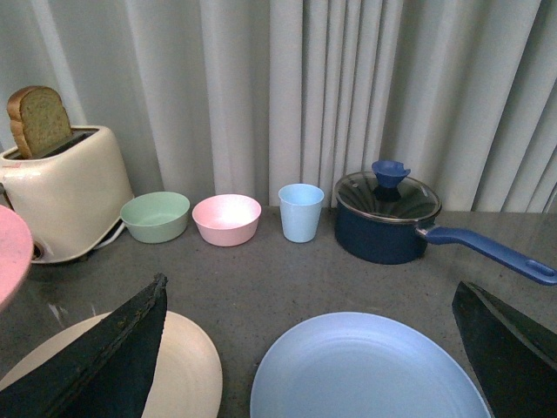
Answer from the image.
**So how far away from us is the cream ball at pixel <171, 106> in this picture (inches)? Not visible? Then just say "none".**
none

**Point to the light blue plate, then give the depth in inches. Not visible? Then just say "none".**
<365, 370>, 14.9 in

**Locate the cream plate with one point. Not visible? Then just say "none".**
<187, 367>

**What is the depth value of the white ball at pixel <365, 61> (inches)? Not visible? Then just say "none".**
none

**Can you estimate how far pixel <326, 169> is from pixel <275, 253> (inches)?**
7.6 in.

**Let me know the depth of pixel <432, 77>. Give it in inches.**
22.0 in.

